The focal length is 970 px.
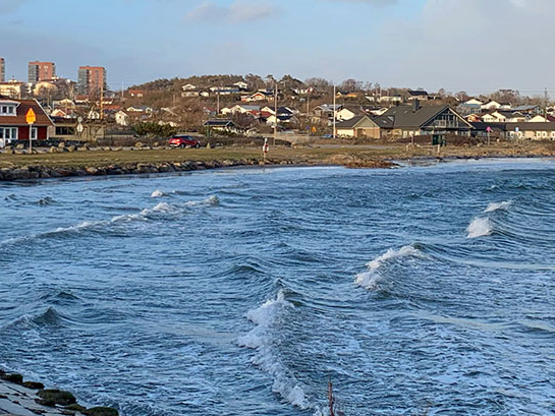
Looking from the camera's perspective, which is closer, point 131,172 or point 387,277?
point 387,277

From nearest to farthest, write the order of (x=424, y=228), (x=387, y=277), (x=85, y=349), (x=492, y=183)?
(x=85, y=349) → (x=387, y=277) → (x=424, y=228) → (x=492, y=183)

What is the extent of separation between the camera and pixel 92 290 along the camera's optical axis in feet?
70.2

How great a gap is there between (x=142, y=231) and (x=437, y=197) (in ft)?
71.9

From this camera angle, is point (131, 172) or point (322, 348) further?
point (131, 172)

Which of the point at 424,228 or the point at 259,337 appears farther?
the point at 424,228

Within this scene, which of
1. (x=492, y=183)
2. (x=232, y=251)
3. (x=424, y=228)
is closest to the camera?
(x=232, y=251)

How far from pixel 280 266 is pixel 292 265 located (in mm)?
379

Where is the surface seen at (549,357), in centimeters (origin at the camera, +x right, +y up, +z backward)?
(429, -236, -1511)

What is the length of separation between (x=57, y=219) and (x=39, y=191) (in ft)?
41.2

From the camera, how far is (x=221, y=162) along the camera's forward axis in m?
73.8

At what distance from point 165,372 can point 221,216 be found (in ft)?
77.9

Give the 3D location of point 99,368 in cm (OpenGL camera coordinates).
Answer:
(-274, -248, -1496)

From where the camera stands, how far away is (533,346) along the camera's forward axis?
15.8m

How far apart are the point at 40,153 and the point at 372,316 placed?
55157 millimetres

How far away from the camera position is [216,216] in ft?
126

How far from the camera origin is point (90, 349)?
16150 millimetres

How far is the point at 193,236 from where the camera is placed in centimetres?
3155

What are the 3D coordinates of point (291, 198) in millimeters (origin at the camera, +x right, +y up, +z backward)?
(702, 441, -47358)

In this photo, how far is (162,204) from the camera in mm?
40898

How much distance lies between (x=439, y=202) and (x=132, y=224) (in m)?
18.3

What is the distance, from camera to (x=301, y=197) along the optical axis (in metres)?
48.1

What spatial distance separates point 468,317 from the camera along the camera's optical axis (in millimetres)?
18111
